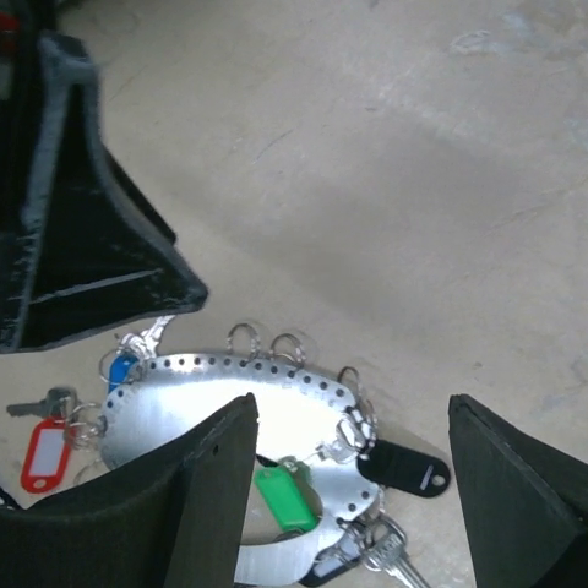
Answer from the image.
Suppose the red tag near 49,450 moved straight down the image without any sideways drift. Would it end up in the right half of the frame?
no
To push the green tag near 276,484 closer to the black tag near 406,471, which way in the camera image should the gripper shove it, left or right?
right
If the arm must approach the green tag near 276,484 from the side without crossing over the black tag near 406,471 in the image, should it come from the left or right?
left
